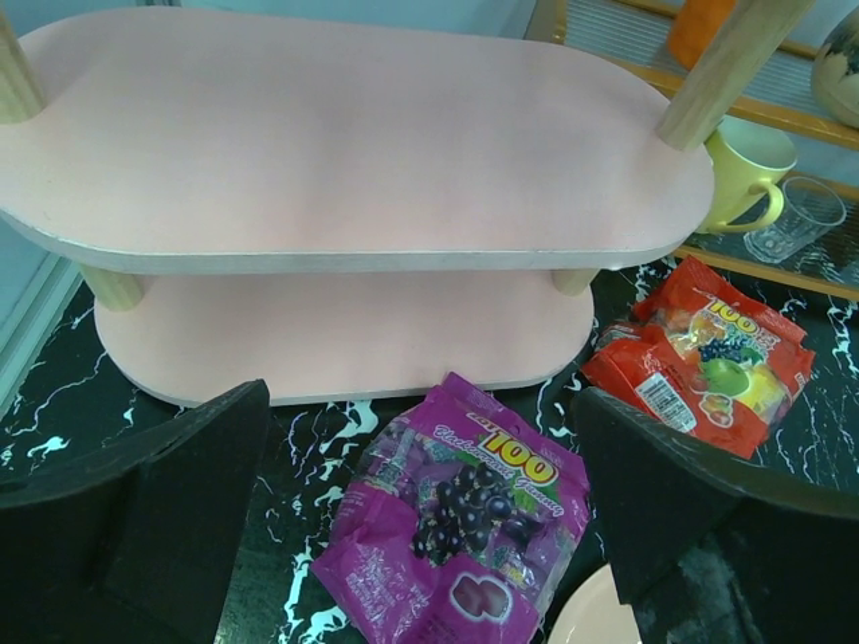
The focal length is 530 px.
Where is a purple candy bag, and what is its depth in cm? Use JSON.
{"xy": [461, 522], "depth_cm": 31.1}
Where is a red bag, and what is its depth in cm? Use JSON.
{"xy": [717, 365], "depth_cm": 42.6}
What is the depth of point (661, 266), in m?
0.544
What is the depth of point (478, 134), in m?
0.289
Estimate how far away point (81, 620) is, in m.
0.069
